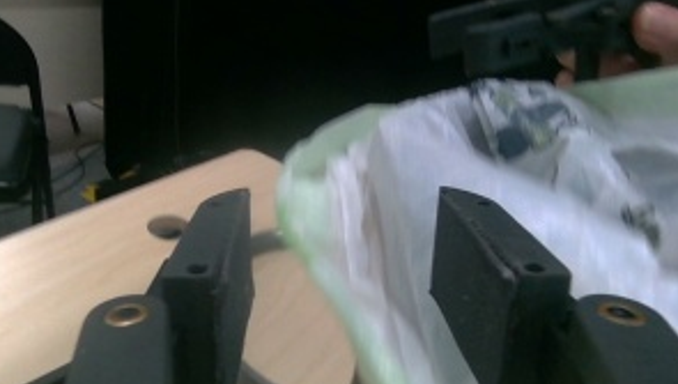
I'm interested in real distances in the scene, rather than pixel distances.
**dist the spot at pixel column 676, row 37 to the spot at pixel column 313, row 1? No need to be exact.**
Approx. 123 cm

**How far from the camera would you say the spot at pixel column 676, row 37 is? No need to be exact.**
Approx. 27 cm

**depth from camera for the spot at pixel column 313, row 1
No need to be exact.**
Approx. 139 cm

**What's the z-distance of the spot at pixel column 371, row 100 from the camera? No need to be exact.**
Approx. 139 cm

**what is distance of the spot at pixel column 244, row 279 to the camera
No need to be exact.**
Approx. 9 cm

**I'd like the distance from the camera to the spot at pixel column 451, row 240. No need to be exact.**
Approx. 10 cm

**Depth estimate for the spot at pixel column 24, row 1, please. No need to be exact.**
Approx. 139 cm

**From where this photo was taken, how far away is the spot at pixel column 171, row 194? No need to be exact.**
Approx. 61 cm

